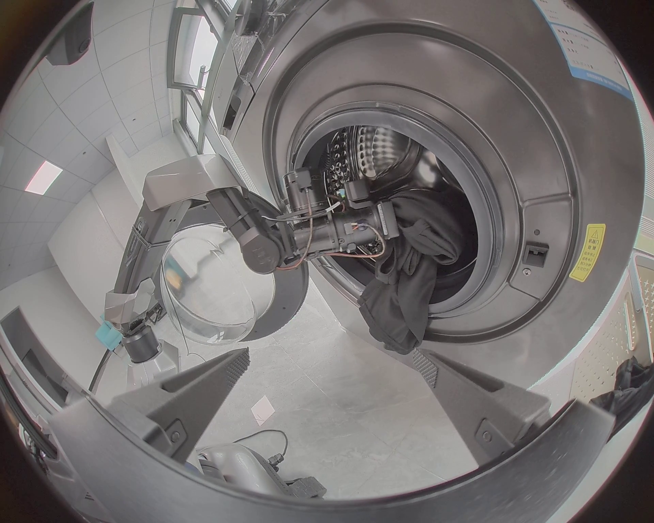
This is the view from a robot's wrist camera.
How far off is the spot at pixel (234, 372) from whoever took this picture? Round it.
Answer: It's roughly 8 centimetres from the lens.
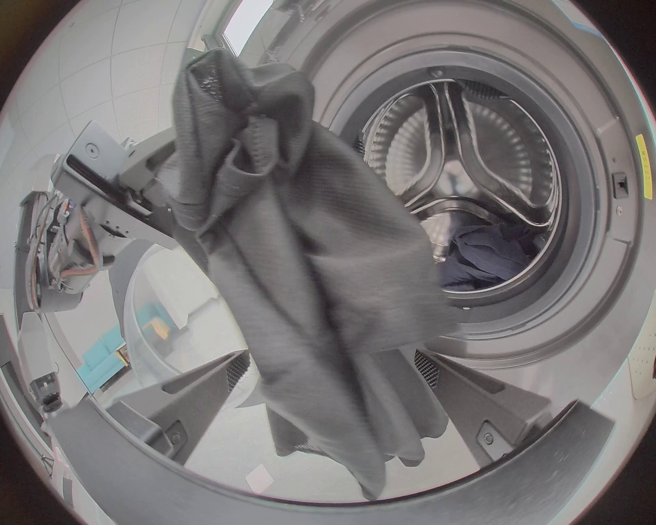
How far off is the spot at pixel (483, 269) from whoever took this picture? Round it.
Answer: It's roughly 25 centimetres from the lens.
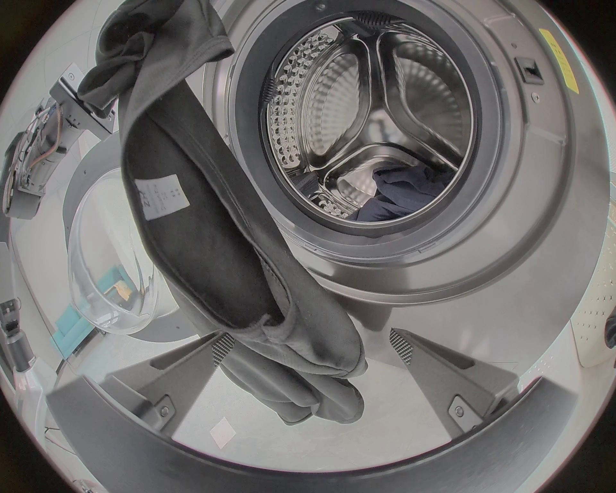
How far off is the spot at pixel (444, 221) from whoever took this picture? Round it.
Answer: It's roughly 12 centimetres from the lens.
